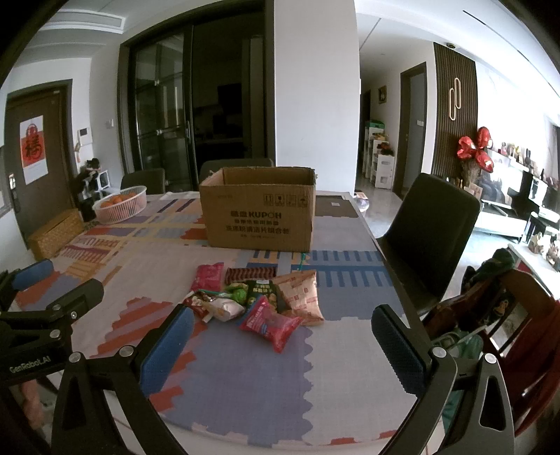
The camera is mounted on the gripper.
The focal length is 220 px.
Which is closer to the camera if you compare the point at (276,97) and the point at (232,270)?
point at (232,270)

Which is closer to the camera if you compare the point at (253,286) and the point at (243,356)?
point at (243,356)

Which is closer to the camera if you compare the point at (167,355) and the point at (269,409)?
point at (167,355)

